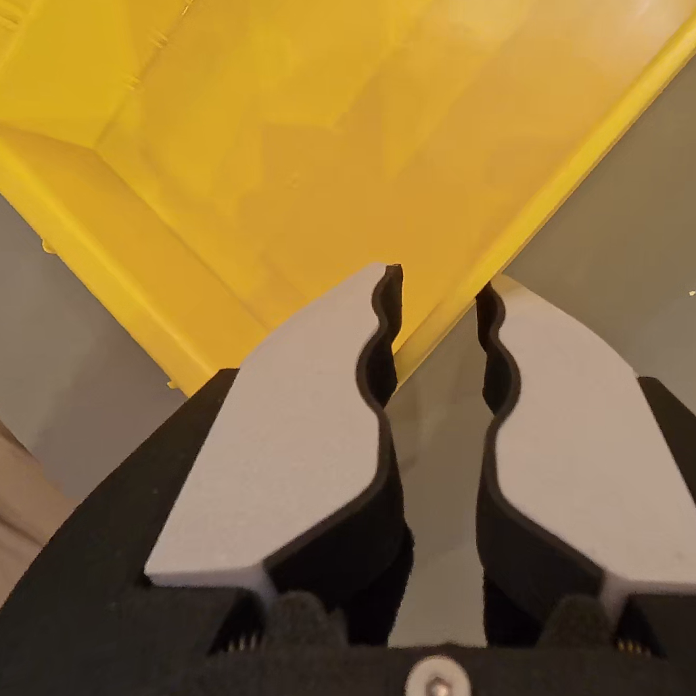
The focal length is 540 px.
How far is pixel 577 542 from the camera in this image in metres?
0.064

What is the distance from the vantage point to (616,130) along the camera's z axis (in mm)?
101

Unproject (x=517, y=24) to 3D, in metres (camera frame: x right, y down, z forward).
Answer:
(0.063, -0.120, 0.188)

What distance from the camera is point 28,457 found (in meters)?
0.381

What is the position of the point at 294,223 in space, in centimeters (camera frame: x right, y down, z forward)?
(-2.0, -5.2, 23.2)

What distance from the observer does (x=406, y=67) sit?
206mm

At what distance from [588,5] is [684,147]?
0.202 ft

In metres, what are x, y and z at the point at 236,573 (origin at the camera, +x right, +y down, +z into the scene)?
(-0.012, 0.026, 0.067)

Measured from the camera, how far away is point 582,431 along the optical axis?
78 millimetres

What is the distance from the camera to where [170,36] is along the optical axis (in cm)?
24.6

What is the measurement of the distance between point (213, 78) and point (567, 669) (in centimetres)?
25.2

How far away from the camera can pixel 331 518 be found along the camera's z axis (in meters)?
0.071

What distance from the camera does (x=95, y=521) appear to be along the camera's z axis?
0.075 m

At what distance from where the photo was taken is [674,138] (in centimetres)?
17.4
